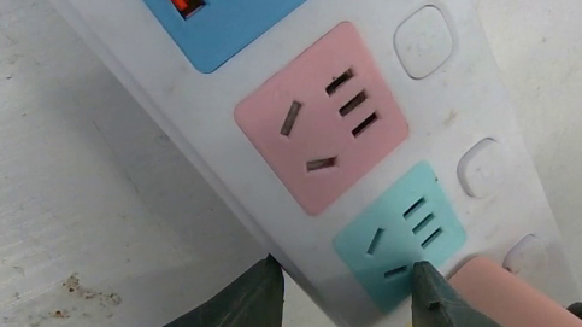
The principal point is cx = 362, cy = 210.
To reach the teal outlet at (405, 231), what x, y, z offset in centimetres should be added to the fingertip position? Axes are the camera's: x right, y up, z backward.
(1.7, 1.1, 0.7)
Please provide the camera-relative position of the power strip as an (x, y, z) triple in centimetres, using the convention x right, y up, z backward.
(-1.7, 3.8, -10.7)
